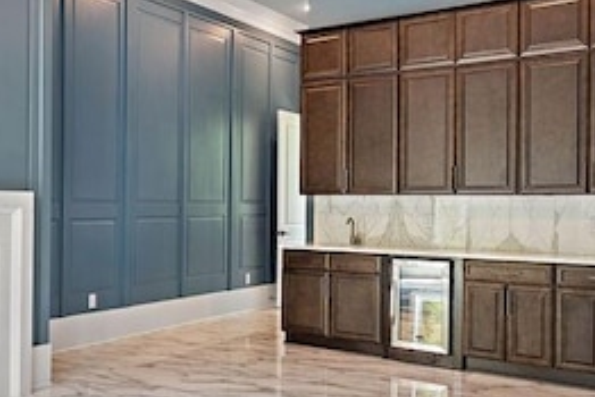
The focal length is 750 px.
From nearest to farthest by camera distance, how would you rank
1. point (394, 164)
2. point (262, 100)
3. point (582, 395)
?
point (582, 395), point (394, 164), point (262, 100)

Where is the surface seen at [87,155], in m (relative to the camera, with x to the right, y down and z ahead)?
(-1.71, -0.35, 5.86)

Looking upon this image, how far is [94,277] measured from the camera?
5948 mm

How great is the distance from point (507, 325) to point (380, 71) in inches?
83.6

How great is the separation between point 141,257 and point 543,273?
3137mm

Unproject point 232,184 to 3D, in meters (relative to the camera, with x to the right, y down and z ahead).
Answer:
(-0.70, -0.14, 7.82)

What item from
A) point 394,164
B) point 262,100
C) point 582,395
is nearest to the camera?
point 582,395

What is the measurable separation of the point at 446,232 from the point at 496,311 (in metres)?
0.96

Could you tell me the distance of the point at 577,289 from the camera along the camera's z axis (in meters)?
5.30

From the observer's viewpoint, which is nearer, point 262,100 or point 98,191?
point 98,191

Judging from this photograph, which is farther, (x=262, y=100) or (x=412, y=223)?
(x=262, y=100)

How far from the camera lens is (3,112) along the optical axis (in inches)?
164

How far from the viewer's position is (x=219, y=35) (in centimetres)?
756

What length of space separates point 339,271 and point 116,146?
2.10 m

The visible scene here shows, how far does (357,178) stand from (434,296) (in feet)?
3.64

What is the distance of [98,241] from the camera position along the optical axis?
19.6 ft

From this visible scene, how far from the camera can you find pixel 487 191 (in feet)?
19.2

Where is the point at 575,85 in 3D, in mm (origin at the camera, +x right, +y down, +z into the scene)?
(1787, -758, 5554)

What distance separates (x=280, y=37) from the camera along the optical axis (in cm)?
871

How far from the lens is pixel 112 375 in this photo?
4.91 meters

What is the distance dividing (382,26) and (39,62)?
287 cm

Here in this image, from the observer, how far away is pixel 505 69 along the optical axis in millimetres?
5776
